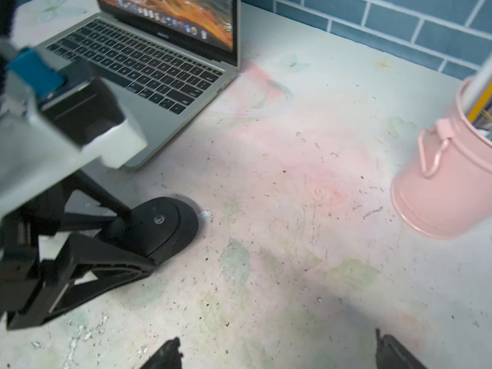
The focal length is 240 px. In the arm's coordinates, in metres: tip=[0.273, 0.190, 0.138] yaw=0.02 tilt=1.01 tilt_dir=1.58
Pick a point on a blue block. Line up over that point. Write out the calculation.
Blue block: at (35, 73)
Spot straight below the gripper: (271, 357)
Offset right in the picture ≈ -0.119 m
Offset up in the picture ≈ 0.107 m
Picture right, in the arm's axes = (cos(yaw), sin(yaw)) = (cos(0.02), sin(0.02)) = (1.000, 0.020)
Picture up, in the arm's axes = (-sin(yaw), cos(yaw)) = (-0.020, 1.000)
Move = offset right × picture right + offset up × picture up = -0.119 × (1.000, 0.020) + 0.107 × (-0.020, 1.000) = (-0.121, 0.105) m
Target = tip + move = (0.273, 0.190) + (-0.121, 0.105) = (0.152, 0.295) m
Length of the move = √((-0.121)² + 0.105²) = 0.160 m
Lined up to begin with (within 0.02 m)? 0.160 ≥ 0.02, so no
